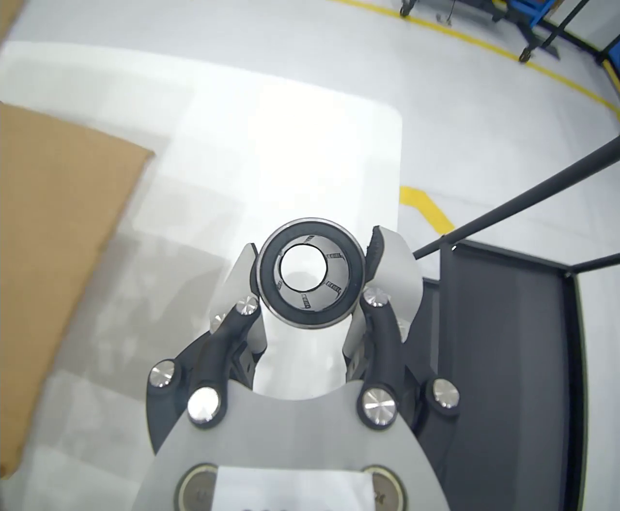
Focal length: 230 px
[request] For this image, determine the depth of the black-rimmed metal sleeve at <338, 280>.
[reply] roughly 10.2 centimeters
[request] Say which is more distant from the camera: pixel <361, 267> or pixel <460, 22>.
[reply] pixel <460, 22>
[request] Tell me which of pixel <135, 20> and pixel <97, 136> is more distant from the lens.
[reply] pixel <135, 20>
[request] So how far away from us is pixel <131, 451> in this picture?
[reply] roughly 19.3 centimeters
[request] Pixel <93, 122> is it farther from camera than pixel <501, 181>? Write 1 for yes and 0 for no.
[reply] 0
[request] Pixel <460, 22> to the black-rimmed metal sleeve at <338, 280>, how far?
[reply] roughly 258.0 centimeters
[request] Determine the distance from pixel <131, 451> to pixel <97, 136>.
[reply] roughly 26.8 centimeters
